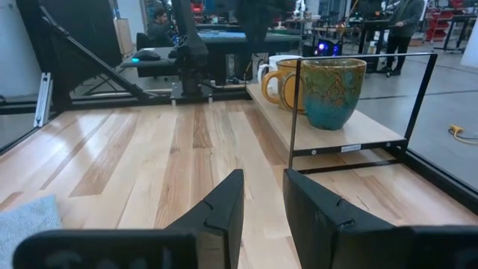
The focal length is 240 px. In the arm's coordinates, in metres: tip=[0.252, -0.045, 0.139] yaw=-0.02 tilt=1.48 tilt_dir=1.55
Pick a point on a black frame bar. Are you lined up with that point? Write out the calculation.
Black frame bar: pixel (396, 144)
Where the gripper would land if it went straight down: below the picture
Gap right in the picture ~ 0.254 m
Gap up in the picture ~ 0.268 m
Picture right, in the arm's axes = (cos(yaw), sin(yaw)) = (cos(-0.02), sin(-0.02)) = (1.000, -0.020)
Picture up, in the arm's axes = (-sin(yaw), cos(yaw)) = (0.020, 1.000)
Move = gap right * picture right + gap up * picture up = 0.254 * (1.000, -0.020) + 0.268 * (0.020, 1.000) = (0.259, 0.263) m
Goal = tip + move = (0.252, -0.045) + (0.259, 0.263) = (0.511, 0.218) m
Length of the move = sqrt(0.259**2 + 0.263**2) = 0.369 m
Lined up (within 0.02 m)? 0.369 >= 0.02, so no
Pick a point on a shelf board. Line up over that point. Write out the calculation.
Shelf board: pixel (362, 131)
Where the gripper would land if it went straight down: below the picture
Gap right in the picture ~ 0.211 m
Gap up in the picture ~ 0.304 m
Picture right, in the arm's axes = (cos(yaw), sin(yaw)) = (cos(-0.02), sin(-0.02)) = (1.000, -0.020)
Picture up, in the arm's axes = (-sin(yaw), cos(yaw)) = (0.020, 1.000)
Move = gap right * picture right + gap up * picture up = 0.211 * (1.000, -0.020) + 0.304 * (0.020, 1.000) = (0.217, 0.300) m
Goal = tip + move = (0.252, -0.045) + (0.217, 0.300) = (0.469, 0.255) m
Length of the move = sqrt(0.217**2 + 0.300**2) = 0.370 m
Lined up to begin with (within 0.02 m)? 0.370 >= 0.02, so no
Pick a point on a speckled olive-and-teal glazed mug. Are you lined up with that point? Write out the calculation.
Speckled olive-and-teal glazed mug: pixel (334, 75)
Where the gripper would land if it went straight down: below the picture
Gap right in the picture ~ 0.136 m
Gap up in the picture ~ 0.293 m
Picture right, in the arm's axes = (cos(yaw), sin(yaw)) = (cos(-0.02), sin(-0.02)) = (1.000, -0.020)
Picture up, in the arm's axes = (-sin(yaw), cos(yaw)) = (0.020, 1.000)
Move = gap right * picture right + gap up * picture up = 0.136 * (1.000, -0.020) + 0.293 * (0.020, 1.000) = (0.142, 0.290) m
Goal = tip + move = (0.252, -0.045) + (0.142, 0.290) = (0.394, 0.245) m
Length of the move = sqrt(0.142**2 + 0.290**2) = 0.323 m
Lined up (within 0.02 m)? 0.323 >= 0.02, so no
